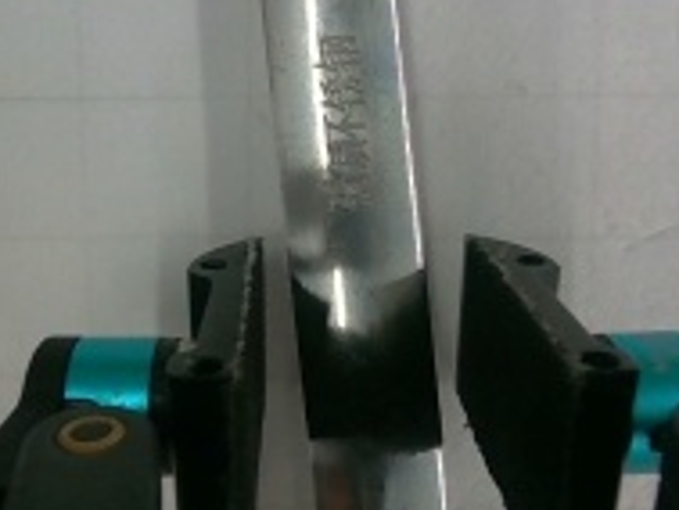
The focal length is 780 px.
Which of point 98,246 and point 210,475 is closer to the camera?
point 210,475

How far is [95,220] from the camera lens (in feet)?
0.35

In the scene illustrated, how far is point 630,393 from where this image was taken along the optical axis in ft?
0.22

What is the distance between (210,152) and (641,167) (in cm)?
5.9

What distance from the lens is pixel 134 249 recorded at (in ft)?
0.36

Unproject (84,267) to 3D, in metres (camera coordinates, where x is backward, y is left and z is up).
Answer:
(-0.109, 0.036, -0.002)

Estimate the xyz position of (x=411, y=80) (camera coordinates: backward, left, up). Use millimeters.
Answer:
(-108, -9, 24)

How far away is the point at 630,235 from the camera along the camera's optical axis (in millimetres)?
111

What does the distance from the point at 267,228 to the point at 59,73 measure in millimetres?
36

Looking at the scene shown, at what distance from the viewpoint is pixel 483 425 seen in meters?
0.09

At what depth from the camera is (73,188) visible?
0.353 feet

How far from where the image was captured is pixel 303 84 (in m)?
0.10

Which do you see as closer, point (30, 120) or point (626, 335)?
point (626, 335)

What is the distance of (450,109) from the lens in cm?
10.8

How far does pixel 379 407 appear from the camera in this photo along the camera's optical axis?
9.3cm

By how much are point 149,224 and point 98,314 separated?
0.59 inches

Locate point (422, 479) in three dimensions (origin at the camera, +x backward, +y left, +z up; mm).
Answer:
(-95, -10, -27)

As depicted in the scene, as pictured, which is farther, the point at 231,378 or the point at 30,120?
the point at 30,120

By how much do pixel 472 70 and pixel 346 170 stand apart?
0.88 inches

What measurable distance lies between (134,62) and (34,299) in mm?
36
